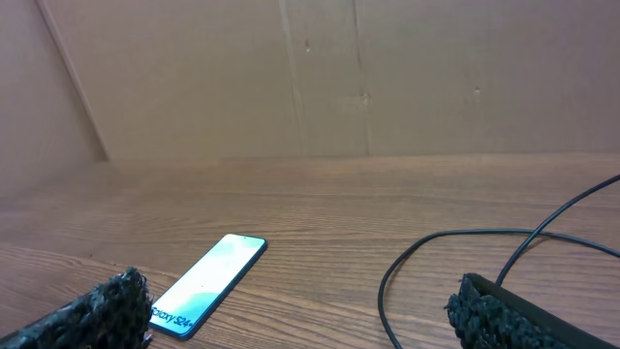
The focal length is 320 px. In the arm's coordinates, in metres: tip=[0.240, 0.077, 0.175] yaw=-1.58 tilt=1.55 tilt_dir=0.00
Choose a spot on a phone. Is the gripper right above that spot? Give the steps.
Phone: at (188, 303)
Spot straight below the gripper: below the picture
Offset right in the picture ≈ -0.170 m
Offset up in the picture ≈ 0.179 m
Picture right, in the arm's axes = (cos(yaw), sin(yaw)) = (cos(-1.58), sin(-1.58)) = (-0.009, -1.000)
Picture up, in the arm's axes = (-sin(yaw), cos(yaw)) = (1.000, -0.009)
Move = offset right · picture right + offset up · picture up = -0.170 · (-0.009, -1.000) + 0.179 · (1.000, -0.009) = (0.181, 0.168) m
Target = tip + move = (0.240, 0.077) + (0.181, 0.168) = (0.421, 0.245) m
Length of the move = √(0.181² + 0.168²) = 0.247 m
Lined up (within 0.02 m)? 0.247 ≥ 0.02, so no
